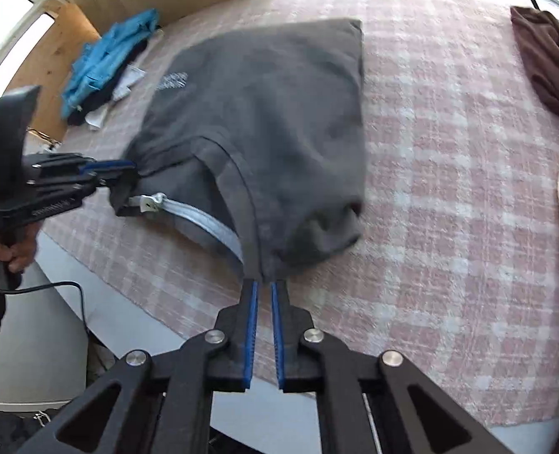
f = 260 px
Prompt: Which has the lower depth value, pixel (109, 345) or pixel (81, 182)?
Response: pixel (81, 182)

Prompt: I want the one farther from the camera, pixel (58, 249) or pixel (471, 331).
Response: pixel (58, 249)

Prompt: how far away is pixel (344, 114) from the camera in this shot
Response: 17.6 centimetres

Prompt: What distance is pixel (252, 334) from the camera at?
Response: 8.3 centimetres

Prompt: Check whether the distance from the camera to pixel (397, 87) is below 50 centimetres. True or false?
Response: true

